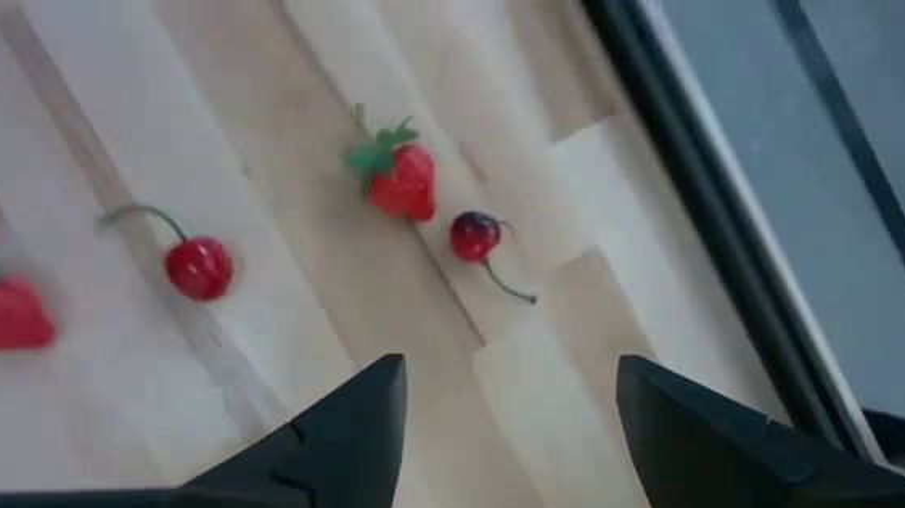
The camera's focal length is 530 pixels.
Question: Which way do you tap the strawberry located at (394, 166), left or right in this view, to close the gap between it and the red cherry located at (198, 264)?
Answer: left

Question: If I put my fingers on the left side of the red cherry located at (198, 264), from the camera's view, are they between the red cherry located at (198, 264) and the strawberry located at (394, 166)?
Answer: no

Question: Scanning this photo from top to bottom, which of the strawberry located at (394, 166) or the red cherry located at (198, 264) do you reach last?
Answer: the red cherry

